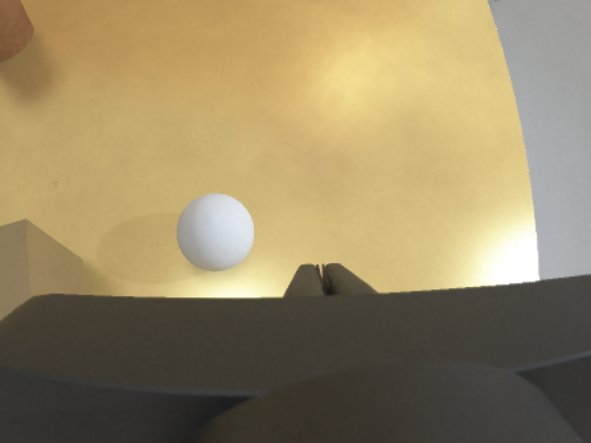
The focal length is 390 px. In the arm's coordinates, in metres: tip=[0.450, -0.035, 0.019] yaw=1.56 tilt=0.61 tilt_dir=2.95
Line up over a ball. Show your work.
Ball: at (214, 232)
Going straight down, the gripper lands at: (289, 308)
Offset right in the picture ≈ -0.038 m
Offset up in the picture ≈ 0.030 m
Picture right, in the arm's axes = (cos(yaw), sin(yaw)) = (cos(1.56), sin(1.56)) = (0.011, 1.000)
Picture up, in the arm's axes = (-sin(yaw), cos(yaw)) = (-1.000, 0.011)
Move = offset right × picture right + offset up × picture up = -0.038 × (0.011, 1.000) + 0.030 × (-1.000, 0.011) = (-0.030, -0.038) m
New position = tip + move = (0.450, -0.035) + (-0.030, -0.038) = (0.420, -0.073) m
Length of the move = √((-0.030)² + (-0.038)²) = 0.048 m
Lined up already (within 0.02 m)? 0.048 ≥ 0.02, so no
